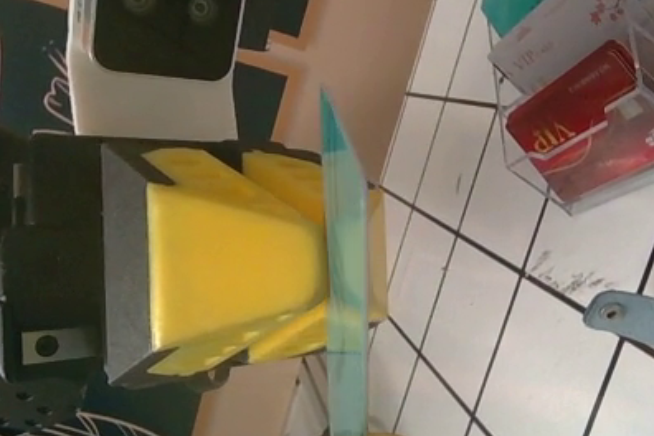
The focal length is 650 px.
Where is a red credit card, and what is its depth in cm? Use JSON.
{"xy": [590, 132], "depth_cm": 31.3}
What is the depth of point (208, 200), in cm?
13.0
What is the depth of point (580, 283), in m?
0.353
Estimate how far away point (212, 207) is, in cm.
12.9
